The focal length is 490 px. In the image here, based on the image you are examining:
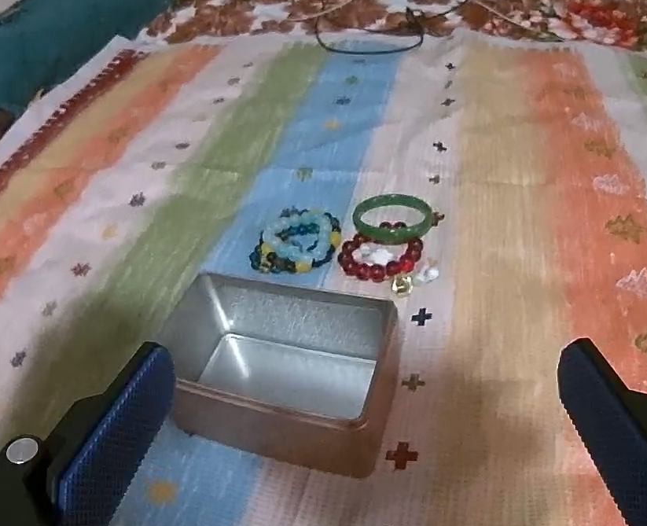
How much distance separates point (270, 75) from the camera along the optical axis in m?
0.713

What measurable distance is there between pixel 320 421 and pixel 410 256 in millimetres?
199

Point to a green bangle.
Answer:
(392, 215)

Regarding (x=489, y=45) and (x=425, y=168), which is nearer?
(x=425, y=168)

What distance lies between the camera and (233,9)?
37.49 inches

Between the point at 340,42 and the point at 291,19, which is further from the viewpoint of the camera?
the point at 291,19

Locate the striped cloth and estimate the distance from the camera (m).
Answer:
[573,215], 0.415 m

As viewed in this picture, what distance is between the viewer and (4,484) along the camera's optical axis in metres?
0.063

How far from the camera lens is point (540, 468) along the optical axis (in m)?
0.261

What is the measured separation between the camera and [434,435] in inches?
11.50

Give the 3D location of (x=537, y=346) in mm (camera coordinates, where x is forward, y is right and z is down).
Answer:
(326, 154, 64)

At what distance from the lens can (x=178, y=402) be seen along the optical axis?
0.285 m

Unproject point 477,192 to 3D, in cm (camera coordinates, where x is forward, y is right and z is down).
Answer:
(45.6, 15.1, -6.9)

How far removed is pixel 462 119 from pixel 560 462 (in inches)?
16.67

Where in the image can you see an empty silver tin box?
(290,373)

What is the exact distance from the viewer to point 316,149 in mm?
548

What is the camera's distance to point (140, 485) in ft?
0.929

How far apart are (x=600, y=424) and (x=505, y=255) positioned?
1.073 ft

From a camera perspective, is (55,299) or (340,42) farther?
(340,42)

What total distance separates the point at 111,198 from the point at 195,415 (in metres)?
0.344

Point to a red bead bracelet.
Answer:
(382, 255)
